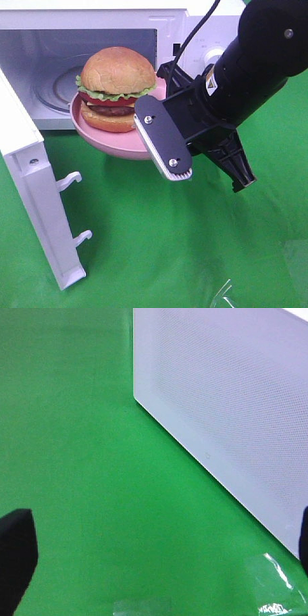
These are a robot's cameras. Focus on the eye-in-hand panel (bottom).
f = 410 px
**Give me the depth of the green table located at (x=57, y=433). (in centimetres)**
30.6

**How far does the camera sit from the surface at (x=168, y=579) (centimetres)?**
23.7

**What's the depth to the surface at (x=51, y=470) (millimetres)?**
284

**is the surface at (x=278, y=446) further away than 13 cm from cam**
yes

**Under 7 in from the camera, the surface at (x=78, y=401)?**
no

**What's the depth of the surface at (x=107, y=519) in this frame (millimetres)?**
261

